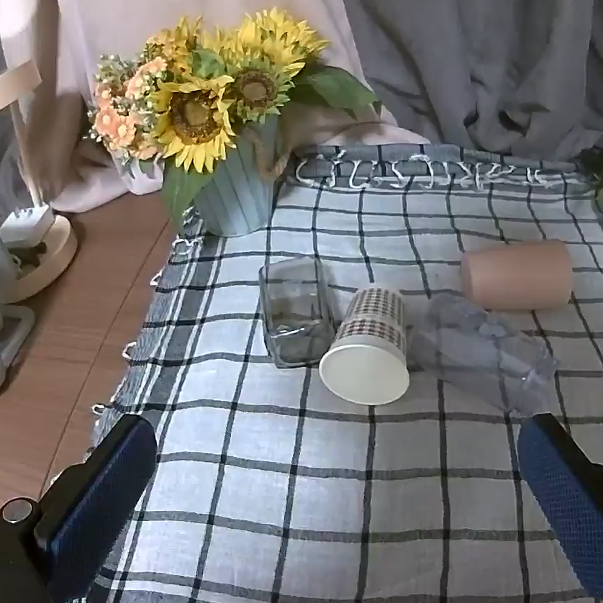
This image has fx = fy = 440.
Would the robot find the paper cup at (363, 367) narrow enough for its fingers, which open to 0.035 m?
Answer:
nope
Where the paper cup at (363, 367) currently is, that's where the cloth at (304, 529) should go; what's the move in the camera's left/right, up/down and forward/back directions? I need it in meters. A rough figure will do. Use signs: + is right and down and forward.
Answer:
+0.05, -0.12, +0.05
